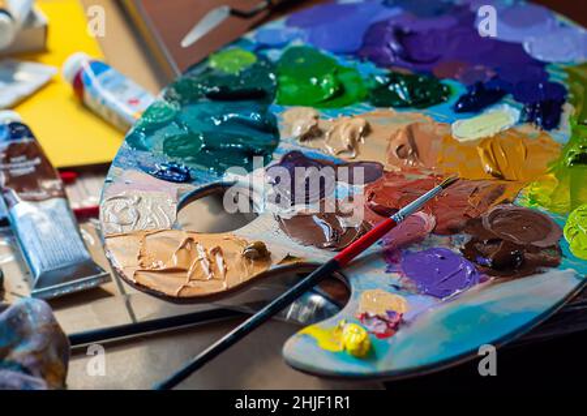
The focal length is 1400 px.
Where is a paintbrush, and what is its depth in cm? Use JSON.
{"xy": [304, 286], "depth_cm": 69.4}
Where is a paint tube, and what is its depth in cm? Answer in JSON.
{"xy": [106, 90], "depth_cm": 92.4}
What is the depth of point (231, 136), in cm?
81.6
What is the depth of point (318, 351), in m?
0.675
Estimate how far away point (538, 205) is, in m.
0.764
